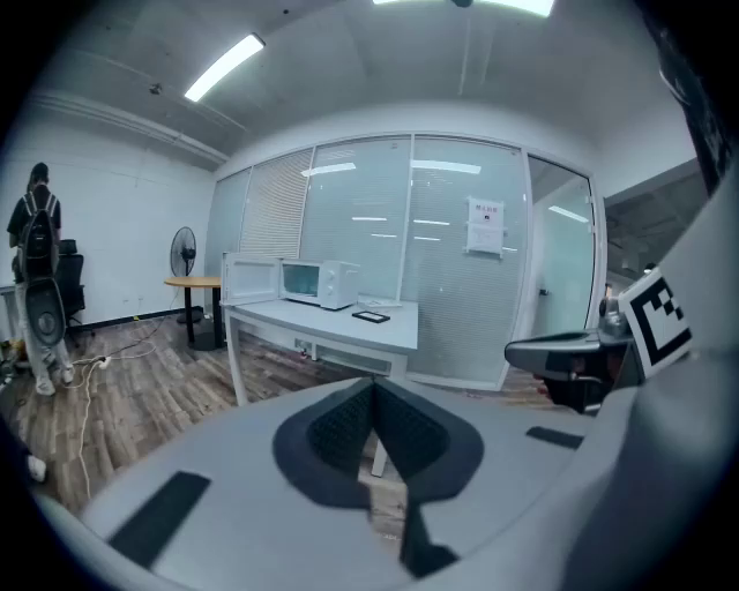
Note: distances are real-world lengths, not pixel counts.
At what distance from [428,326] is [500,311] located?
2.149 ft

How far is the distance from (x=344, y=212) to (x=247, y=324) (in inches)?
75.79

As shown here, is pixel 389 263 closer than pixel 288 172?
Yes

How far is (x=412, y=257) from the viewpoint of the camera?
1.468m

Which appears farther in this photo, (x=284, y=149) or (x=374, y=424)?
(x=284, y=149)

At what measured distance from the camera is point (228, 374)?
1187 mm

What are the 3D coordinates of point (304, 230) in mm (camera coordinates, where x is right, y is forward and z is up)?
(-707, 1720, 685)

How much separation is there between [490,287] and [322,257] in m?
1.578

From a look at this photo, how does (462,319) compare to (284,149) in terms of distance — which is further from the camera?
(284,149)

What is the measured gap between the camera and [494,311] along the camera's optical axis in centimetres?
132.8

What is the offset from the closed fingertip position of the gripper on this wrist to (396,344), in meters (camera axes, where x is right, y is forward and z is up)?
(0.073, 0.423, -0.104)

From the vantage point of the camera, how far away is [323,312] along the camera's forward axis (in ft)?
2.764

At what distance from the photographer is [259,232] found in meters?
1.907

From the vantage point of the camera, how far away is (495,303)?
1321 mm

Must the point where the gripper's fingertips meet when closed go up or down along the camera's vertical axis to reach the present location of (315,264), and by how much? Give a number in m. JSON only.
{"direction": "up", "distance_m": 0.215}

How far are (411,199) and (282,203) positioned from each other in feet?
4.815

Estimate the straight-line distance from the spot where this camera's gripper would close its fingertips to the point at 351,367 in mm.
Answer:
1713

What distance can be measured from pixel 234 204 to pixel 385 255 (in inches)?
94.25

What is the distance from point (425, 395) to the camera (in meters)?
0.084

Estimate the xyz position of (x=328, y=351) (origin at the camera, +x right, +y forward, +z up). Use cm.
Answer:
(-43.5, 171.3, -58.5)

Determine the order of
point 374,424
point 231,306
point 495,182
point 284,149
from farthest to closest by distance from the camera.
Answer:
point 284,149 → point 495,182 → point 231,306 → point 374,424

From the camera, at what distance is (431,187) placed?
1367 millimetres

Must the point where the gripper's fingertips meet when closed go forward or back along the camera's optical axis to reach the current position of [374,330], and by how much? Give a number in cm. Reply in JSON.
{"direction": "forward", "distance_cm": 54.1}

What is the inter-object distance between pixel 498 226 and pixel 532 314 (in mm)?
1016

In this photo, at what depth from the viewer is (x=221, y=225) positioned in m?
2.127

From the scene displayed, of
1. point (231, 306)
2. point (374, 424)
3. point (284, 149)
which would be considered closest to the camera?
point (374, 424)

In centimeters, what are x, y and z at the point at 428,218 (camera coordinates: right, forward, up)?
(50.4, 140.3, 66.2)
